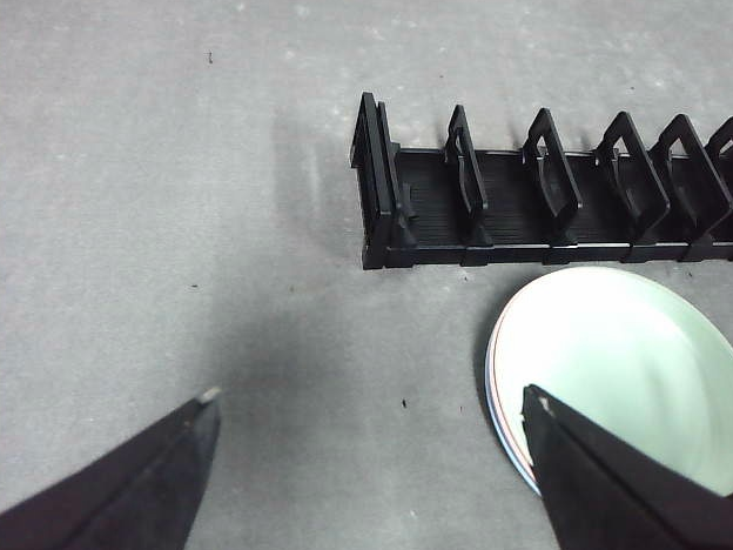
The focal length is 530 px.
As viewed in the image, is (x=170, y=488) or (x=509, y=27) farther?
(x=509, y=27)

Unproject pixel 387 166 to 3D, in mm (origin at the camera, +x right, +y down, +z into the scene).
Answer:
(15, -80, 393)

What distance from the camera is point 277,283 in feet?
1.36

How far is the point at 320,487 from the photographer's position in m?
0.35

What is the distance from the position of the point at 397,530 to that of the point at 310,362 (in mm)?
126

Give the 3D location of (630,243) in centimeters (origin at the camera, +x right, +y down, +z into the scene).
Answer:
(22.9, -2.7, 46.3)

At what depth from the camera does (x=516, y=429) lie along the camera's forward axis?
36.6cm

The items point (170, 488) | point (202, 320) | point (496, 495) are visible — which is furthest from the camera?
point (202, 320)

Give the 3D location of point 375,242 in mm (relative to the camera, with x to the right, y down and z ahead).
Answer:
(7, -24, 401)

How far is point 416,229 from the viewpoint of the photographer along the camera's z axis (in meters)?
0.45

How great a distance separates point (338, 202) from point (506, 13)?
1.145ft

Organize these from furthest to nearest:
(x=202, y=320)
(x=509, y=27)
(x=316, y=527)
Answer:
(x=509, y=27) > (x=202, y=320) > (x=316, y=527)

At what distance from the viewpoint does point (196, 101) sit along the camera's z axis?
19.35 inches

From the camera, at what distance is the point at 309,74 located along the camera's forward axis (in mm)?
530

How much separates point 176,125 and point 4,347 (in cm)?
22.7

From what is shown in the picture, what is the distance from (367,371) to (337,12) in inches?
15.93

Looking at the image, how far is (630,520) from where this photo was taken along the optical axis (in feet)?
0.26

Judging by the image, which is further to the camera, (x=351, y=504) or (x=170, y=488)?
(x=351, y=504)

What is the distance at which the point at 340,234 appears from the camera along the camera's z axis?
0.45 m

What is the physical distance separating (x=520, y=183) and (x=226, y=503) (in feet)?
1.17

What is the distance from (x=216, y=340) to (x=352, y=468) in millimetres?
132

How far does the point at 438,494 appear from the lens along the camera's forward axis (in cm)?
36.0

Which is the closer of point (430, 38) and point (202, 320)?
point (202, 320)
